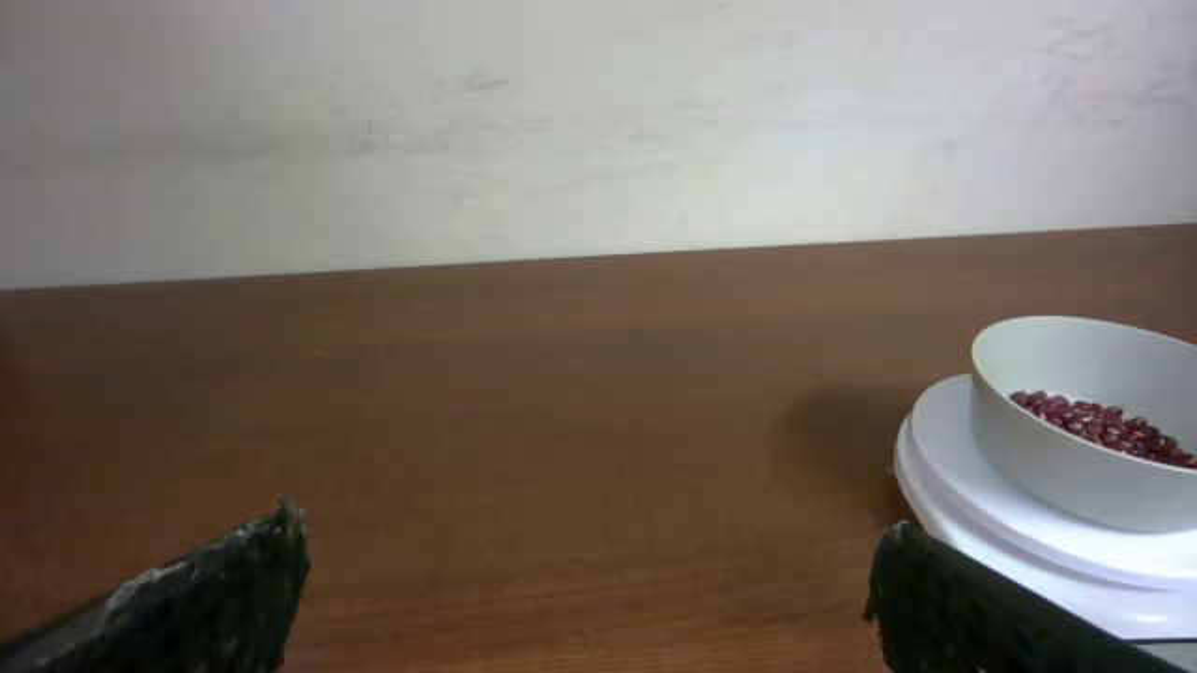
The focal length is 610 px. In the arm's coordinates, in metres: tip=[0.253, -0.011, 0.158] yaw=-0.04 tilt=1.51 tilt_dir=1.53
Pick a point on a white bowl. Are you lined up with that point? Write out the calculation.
White bowl: at (1095, 361)
Spot straight below the gripper: below the picture
Offset right in the picture ≈ 0.256 m
Offset up in the picture ≈ 0.202 m
Picture right, in the arm's axes = (cos(yaw), sin(yaw)) = (cos(-0.04), sin(-0.04)) = (0.999, -0.040)
Picture up, in the arm's axes = (-sin(yaw), cos(yaw)) = (0.040, 0.999)
Move = offset right · picture right + offset up · picture up = 0.256 · (0.999, -0.040) + 0.202 · (0.040, 0.999) = (0.264, 0.192) m
Goal = tip + move = (0.253, -0.011) + (0.264, 0.192) = (0.517, 0.181) m
Distance to move = √(0.264² + 0.192²) = 0.326 m
Lined up (within 0.02 m)? 0.326 ≥ 0.02, so no
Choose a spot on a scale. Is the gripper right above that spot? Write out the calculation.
Scale: at (1115, 576)
Spot straight below the gripper: below the picture
Offset right in the picture ≈ 0.207 m
Offset up in the picture ≈ 0.100 m
Picture right, in the arm's axes = (cos(yaw), sin(yaw)) = (cos(-0.04), sin(-0.04)) = (0.999, -0.040)
Picture up, in the arm's axes = (-sin(yaw), cos(yaw)) = (0.040, 0.999)
Move = offset right · picture right + offset up · picture up = 0.207 · (0.999, -0.040) + 0.100 · (0.040, 0.999) = (0.211, 0.092) m
Goal = tip + move = (0.253, -0.011) + (0.211, 0.092) = (0.464, 0.081) m
Distance to move = √(0.211² + 0.092²) = 0.230 m
Lined up (within 0.02 m)? 0.230 ≥ 0.02, so no
